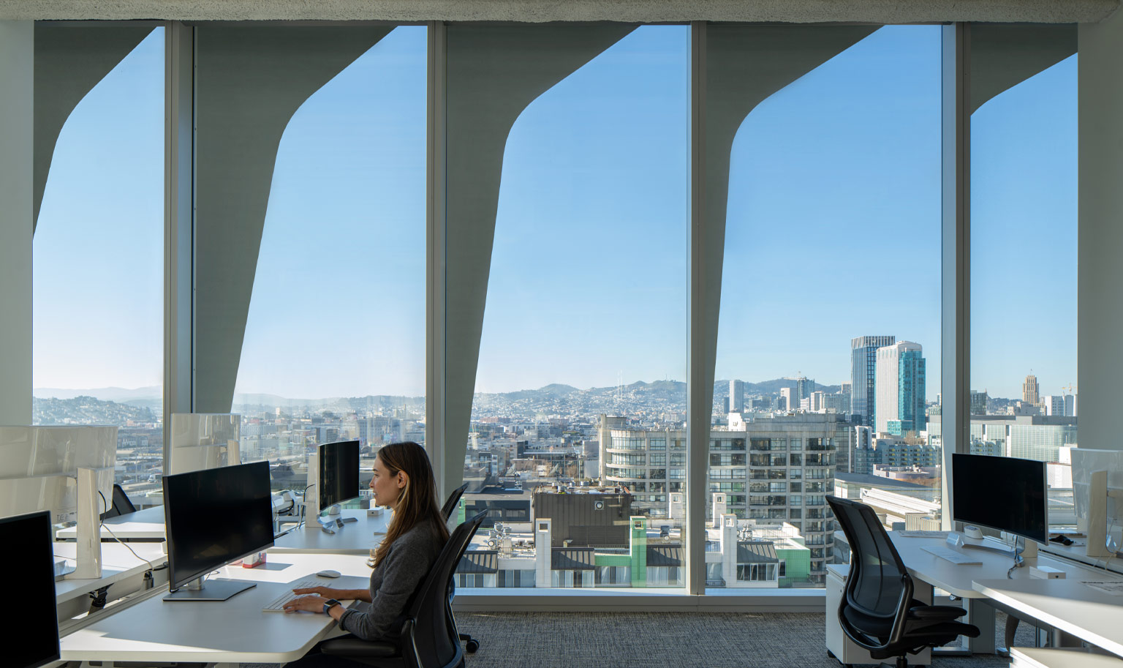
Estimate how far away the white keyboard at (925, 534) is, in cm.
386.7
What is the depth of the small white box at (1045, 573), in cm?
297.1
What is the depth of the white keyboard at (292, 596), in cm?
235.7
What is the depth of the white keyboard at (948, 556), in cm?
326.6
